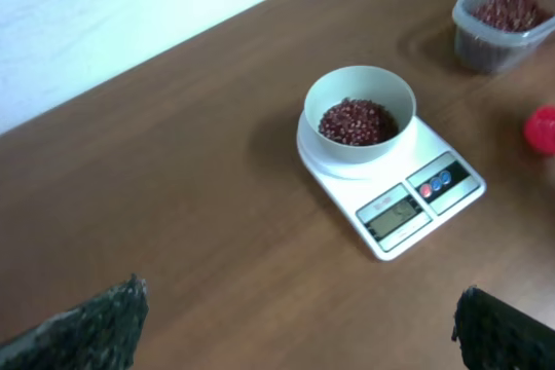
(1) Find which of the scale at 399,193 and the white bowl at 366,82 is closer to the robot's fingertips.
Solution: The scale
